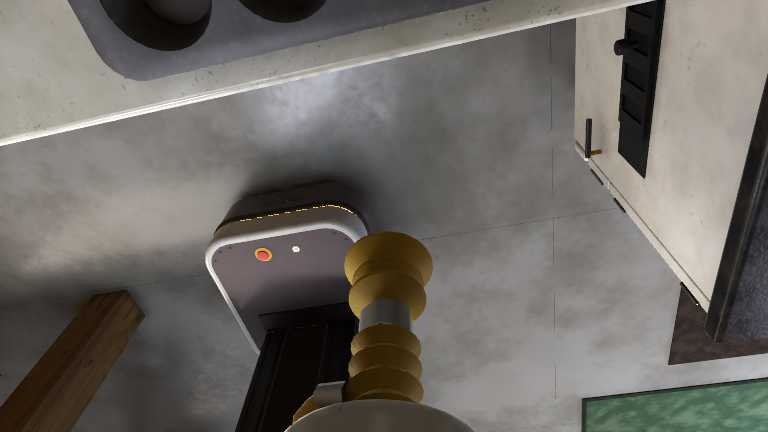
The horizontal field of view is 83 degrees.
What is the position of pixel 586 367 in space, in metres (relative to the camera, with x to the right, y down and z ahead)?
(0.862, 0.645, 1.867)

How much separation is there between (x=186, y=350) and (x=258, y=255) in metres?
0.926

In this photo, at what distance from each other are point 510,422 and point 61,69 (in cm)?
225.6

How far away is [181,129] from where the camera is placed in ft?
4.317

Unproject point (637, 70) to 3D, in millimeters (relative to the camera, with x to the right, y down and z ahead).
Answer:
(419, -240, 725)

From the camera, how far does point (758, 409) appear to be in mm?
1984

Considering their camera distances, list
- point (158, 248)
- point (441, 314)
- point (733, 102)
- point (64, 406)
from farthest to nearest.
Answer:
1. point (441, 314)
2. point (158, 248)
3. point (64, 406)
4. point (733, 102)

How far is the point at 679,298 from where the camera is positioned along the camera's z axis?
1.632m

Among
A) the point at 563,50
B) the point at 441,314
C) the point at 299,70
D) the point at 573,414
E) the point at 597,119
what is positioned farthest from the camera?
the point at 573,414

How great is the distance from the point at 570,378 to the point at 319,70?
1982 mm

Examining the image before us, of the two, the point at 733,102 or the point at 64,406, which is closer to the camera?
the point at 733,102

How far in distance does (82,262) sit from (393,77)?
1328 millimetres

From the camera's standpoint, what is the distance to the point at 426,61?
118.8 cm

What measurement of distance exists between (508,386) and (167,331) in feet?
4.864

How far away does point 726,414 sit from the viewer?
2011mm

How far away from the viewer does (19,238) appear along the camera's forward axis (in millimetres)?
1562

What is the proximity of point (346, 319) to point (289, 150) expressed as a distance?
552mm

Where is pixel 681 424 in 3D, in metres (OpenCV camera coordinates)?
(1.399, 0.980, 2.063)

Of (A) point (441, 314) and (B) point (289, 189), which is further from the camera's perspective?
(A) point (441, 314)

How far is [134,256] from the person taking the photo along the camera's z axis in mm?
1594

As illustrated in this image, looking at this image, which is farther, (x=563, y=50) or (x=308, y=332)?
(x=308, y=332)

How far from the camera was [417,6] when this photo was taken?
10.46 inches

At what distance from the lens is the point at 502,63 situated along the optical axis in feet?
3.889
